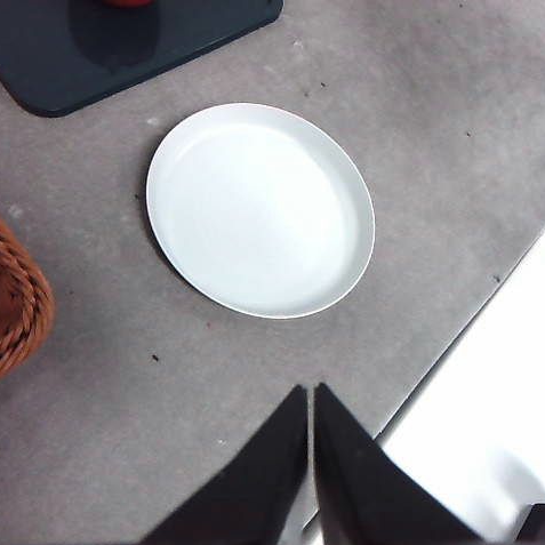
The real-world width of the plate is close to 19 cm.
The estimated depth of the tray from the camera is 41 cm.
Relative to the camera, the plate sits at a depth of 42 cm.
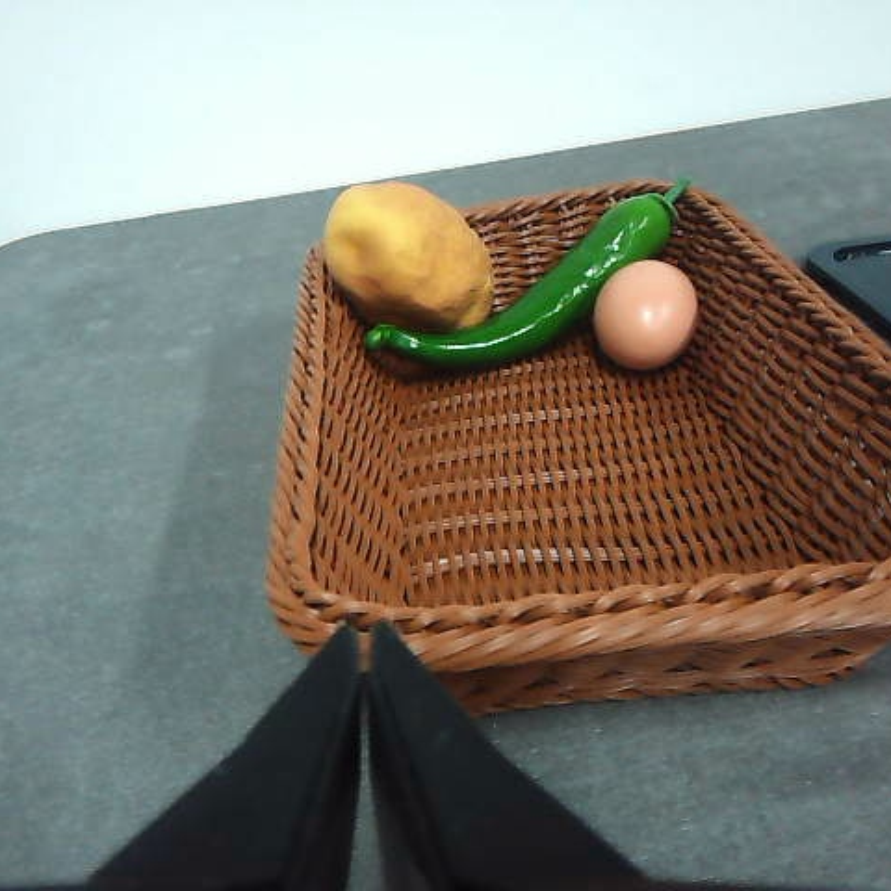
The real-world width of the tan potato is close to 8 cm.
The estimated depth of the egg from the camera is 35 cm.
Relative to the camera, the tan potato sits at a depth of 35 cm.
